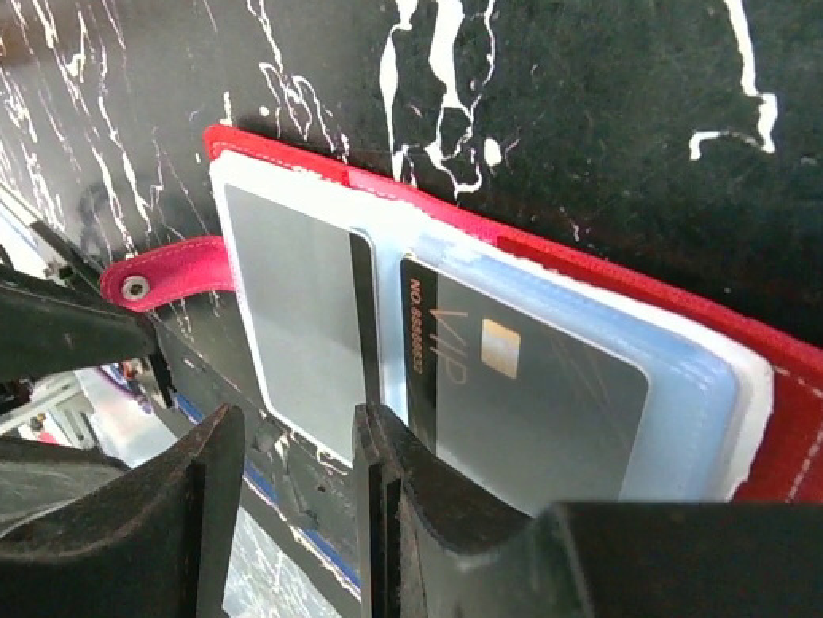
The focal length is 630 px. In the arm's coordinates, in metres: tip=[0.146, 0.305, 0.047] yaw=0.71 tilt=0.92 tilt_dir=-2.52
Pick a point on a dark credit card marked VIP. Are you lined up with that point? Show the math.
Dark credit card marked VIP: at (521, 386)
Going straight down, the gripper lands at: (367, 371)
Error right in the picture ≈ 0.040 m
Error up in the picture ≈ 0.031 m (measured parallel to the ground, though from here the point appears below the landing spot)
Picture right, in the arm's axes = (cos(yaw), sin(yaw)) = (cos(0.71), sin(0.71)) = (0.758, 0.652)
Picture up, in the arm's axes = (-sin(yaw), cos(yaw)) = (-0.652, 0.758)
Move = error right × picture right + error up × picture up = 0.040 × (0.758, 0.652) + 0.031 × (-0.652, 0.758) = (0.010, 0.050) m
Target = tip + move = (0.146, 0.305) + (0.010, 0.050) = (0.156, 0.355) m
Length of the move = √(0.010² + 0.050²) = 0.051 m
Lined up (within 0.02 m)? 0.051 ≥ 0.02, so no
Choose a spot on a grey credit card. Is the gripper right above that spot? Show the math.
Grey credit card: at (298, 322)
Going straight down, the gripper lands at: (367, 371)
Error right in the picture ≈ -0.027 m
Error up in the picture ≈ -0.003 m
Picture right, in the arm's axes = (cos(yaw), sin(yaw)) = (cos(0.71), sin(0.71)) = (0.758, 0.652)
Picture up, in the arm's axes = (-sin(yaw), cos(yaw)) = (-0.652, 0.758)
Move = error right × picture right + error up × picture up = -0.027 × (0.758, 0.652) + (-0.003) × (-0.652, 0.758) = (-0.019, -0.020) m
Target = tip + move = (0.146, 0.305) + (-0.019, -0.020) = (0.127, 0.285) m
Length of the move = √((-0.019)² + (-0.020)²) = 0.028 m
Lined up (within 0.02 m)? 0.028 ≥ 0.02, so no
